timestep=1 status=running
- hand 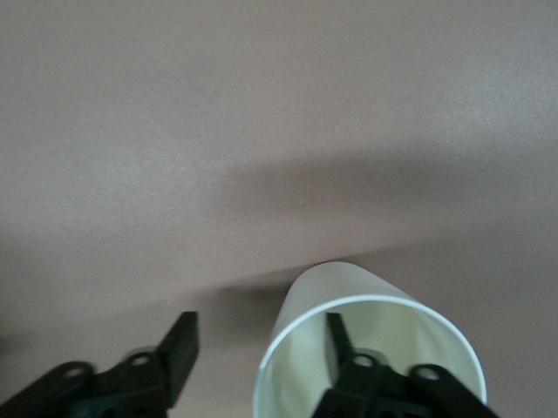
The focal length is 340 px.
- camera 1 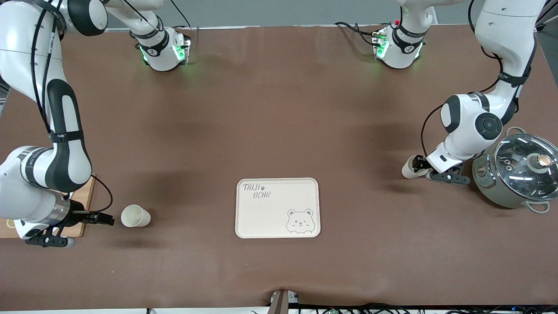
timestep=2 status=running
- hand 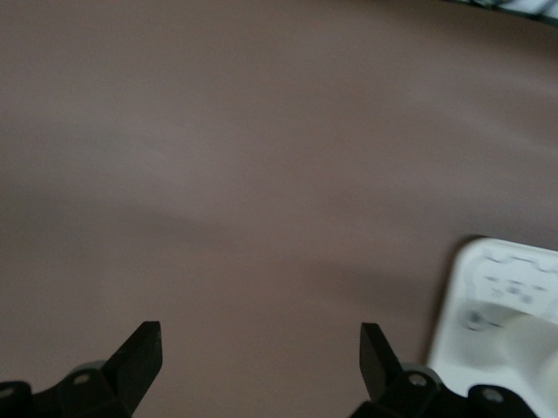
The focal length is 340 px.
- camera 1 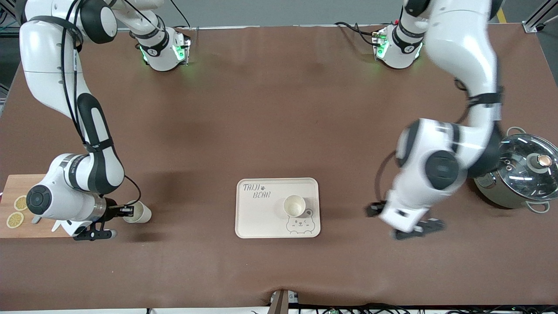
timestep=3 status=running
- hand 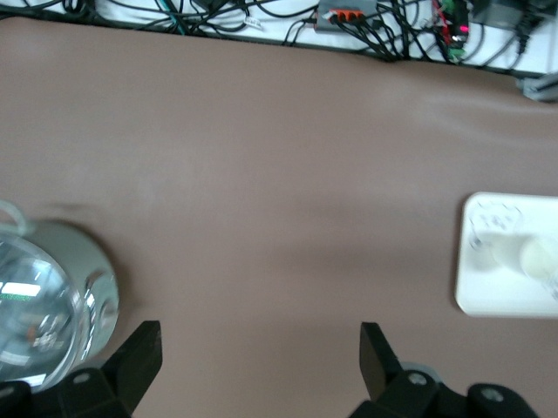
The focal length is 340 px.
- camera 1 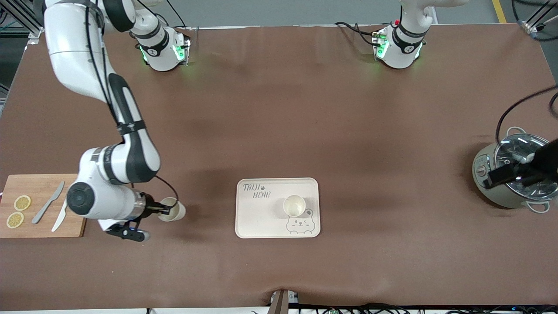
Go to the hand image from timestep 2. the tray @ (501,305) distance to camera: 35.9 cm.
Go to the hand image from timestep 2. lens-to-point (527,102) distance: 34.5 cm.
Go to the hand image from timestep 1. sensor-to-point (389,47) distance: 18.0 cm.
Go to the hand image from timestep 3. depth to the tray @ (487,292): 62.3 cm.
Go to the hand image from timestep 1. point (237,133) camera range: 18.5 cm.
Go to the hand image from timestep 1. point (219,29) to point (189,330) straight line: 15.3 cm.
